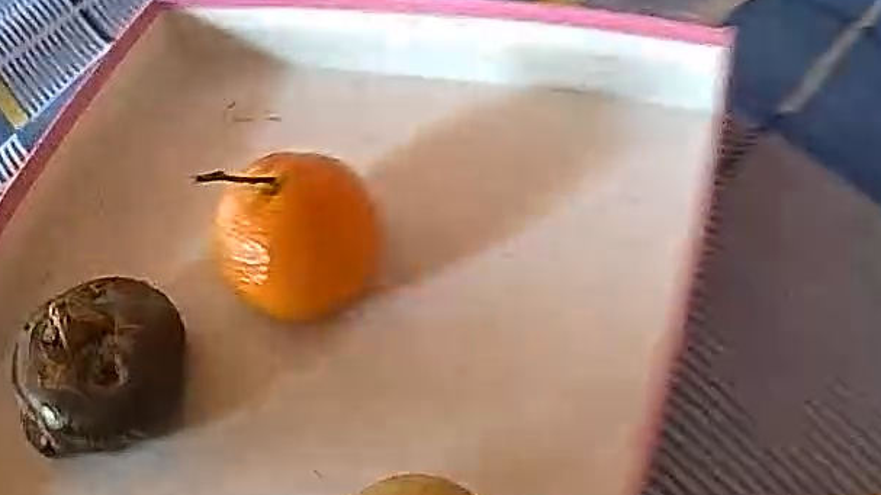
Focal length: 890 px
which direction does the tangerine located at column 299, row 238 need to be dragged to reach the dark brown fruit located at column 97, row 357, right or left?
left
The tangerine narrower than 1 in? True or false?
false
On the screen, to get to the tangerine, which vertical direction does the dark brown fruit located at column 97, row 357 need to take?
up
